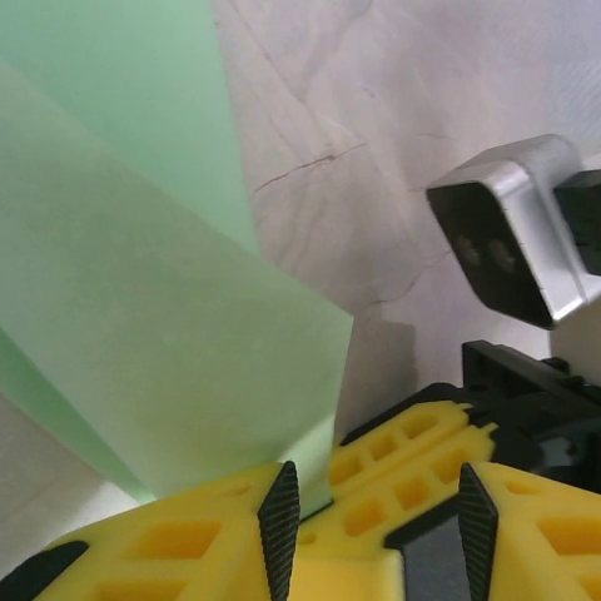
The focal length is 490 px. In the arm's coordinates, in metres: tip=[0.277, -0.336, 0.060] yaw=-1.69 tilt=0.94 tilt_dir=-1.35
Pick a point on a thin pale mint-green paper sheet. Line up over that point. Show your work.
Thin pale mint-green paper sheet: pixel (187, 412)
Where the gripper would land: (239, 430)
Offset right in the picture ≈ -0.025 m
Offset up in the picture ≈ 0.018 m
Picture right, in the arm's axes = (cos(yaw), sin(yaw)) = (cos(-1.69), sin(-1.69)) = (-0.119, -0.993)
Picture up, in the arm's axes = (-sin(yaw), cos(yaw)) = (0.993, -0.119)
Move = offset right * picture right + offset up * picture up = -0.025 * (-0.119, -0.993) + 0.018 * (0.993, -0.119) = (0.021, 0.023) m
New position = tip + move = (0.277, -0.336) + (0.021, 0.023) = (0.298, -0.313) m
Distance to move = sqrt(0.021^2 + 0.023^2) = 0.031 m
Lined up already (within 0.02 m)? 0.031 >= 0.02, so no
